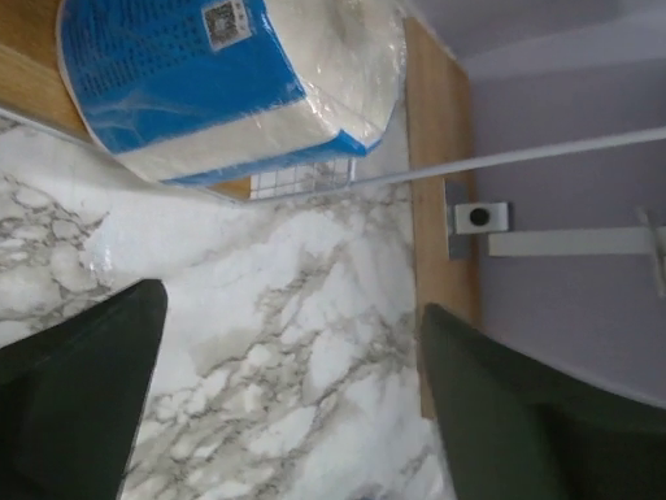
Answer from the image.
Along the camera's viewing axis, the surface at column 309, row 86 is sixteen centimetres out.
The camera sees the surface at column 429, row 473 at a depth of fifty-seven centimetres.
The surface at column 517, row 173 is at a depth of seventy-four centimetres.
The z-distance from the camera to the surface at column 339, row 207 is forty-two centimetres.
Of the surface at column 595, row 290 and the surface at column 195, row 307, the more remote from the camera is the surface at column 595, row 290.
